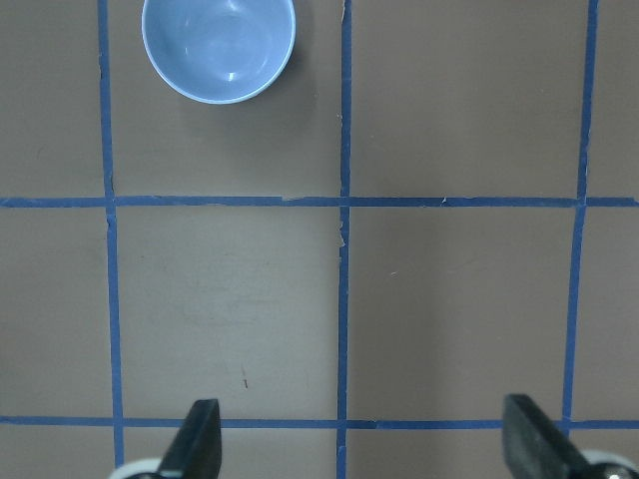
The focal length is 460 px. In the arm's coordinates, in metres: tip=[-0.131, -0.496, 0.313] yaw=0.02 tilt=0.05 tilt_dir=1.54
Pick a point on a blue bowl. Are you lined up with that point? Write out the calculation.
Blue bowl: at (219, 44)
Spot straight below the gripper: (335, 277)
Gap right in the image ≈ -0.111 m
Gap up in the image ≈ 0.235 m
Image right, in the arm's axes = (cos(yaw), sin(yaw)) = (cos(0.02), sin(0.02)) = (1.000, 0.020)
Image up, in the arm's axes = (-sin(yaw), cos(yaw)) = (-0.020, 1.000)
Move = gap right · image right + gap up · image up = -0.111 · (1.000, 0.020) + 0.235 · (-0.020, 1.000) = (-0.116, 0.233) m
New position = tip + move = (-0.131, -0.496) + (-0.116, 0.233) = (-0.247, -0.263) m
Distance to move = √((-0.116)² + 0.233²) = 0.260 m
Lined up (within 0.02 m)? 0.260 ≥ 0.02, so no
